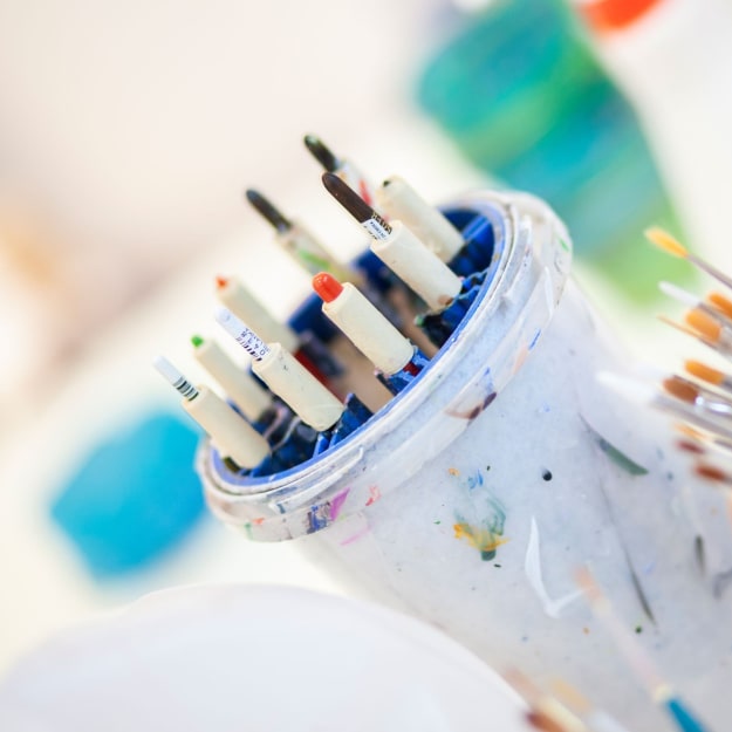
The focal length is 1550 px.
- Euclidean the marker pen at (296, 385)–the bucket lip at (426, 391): 42 millimeters
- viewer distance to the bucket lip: 460 millimeters
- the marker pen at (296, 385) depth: 471 millimeters
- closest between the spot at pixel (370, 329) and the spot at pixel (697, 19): the spot at pixel (370, 329)
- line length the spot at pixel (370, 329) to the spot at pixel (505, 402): 48 millimeters
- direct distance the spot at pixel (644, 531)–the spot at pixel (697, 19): 280 millimeters
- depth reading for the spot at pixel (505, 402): 477 millimeters
